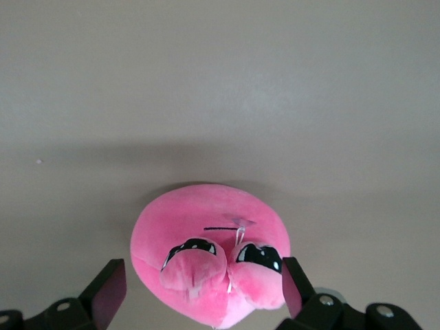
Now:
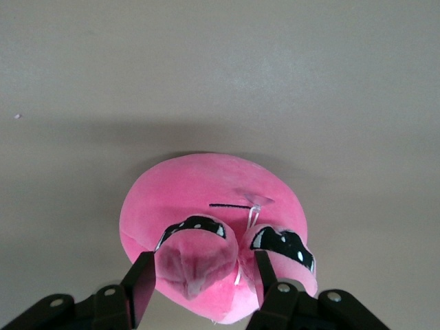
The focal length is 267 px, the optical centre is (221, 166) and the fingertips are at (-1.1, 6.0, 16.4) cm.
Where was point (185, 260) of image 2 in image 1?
[186, 273]
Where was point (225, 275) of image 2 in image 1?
[218, 284]
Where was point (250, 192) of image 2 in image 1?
[237, 216]
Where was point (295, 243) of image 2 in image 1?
[273, 255]
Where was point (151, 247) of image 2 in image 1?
[159, 266]
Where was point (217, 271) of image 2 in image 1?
[210, 280]
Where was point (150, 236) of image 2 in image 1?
[157, 257]
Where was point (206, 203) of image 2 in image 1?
[201, 227]
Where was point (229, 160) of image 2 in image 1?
[220, 189]
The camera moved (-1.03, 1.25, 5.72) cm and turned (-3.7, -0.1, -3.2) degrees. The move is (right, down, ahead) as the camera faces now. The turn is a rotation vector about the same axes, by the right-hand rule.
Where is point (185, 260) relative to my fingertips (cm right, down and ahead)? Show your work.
Same point in image 1: (186, 273)
Lens distortion: small
Without the rotation = (186, 273) rotated by (3.7, 0.1, 3.2) degrees = (182, 251)
Shift in y = 251 − 260 = -9 px, too small to triangulate
Depth ≈ 15.7 cm
Right of the camera = (x − centre x) × depth / focal length = (185 − 221) × 15.7 / 267 = -2.1 cm
Down from the camera = (y − centre y) × depth / focal length = (260 − 166) × 15.7 / 267 = 5.5 cm
Offset = (right, down, depth) − fingertips = (-2.1, 5.5, 15.7) − (-1.1, 6.0, 16.4) = (-1.0, -0.5, -0.7) cm
If I closed now, would that point be between the fingertips? yes
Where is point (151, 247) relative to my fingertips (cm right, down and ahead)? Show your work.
Same point in image 1: (159, 266)
Lens distortion: small
Without the rotation = (159, 266) rotated by (3.7, 0.1, 3.2) degrees = (156, 243)
Shift in x = 156 − 151 = 5 px, too small to triangulate
Depth ≈ 21.3 cm
Right of the camera = (x − centre x) × depth / focal length = (151 − 221) × 21.3 / 267 = -5.6 cm
Down from the camera = (y − centre y) × depth / focal length = (247 − 166) × 21.3 / 267 = 6.5 cm
Offset = (right, down, depth) − fingertips = (-5.6, 6.5, 21.3) − (-1.1, 6.0, 16.4) = (-4.5, 0.5, 4.9) cm
If I closed now, would that point be between the fingertips? no
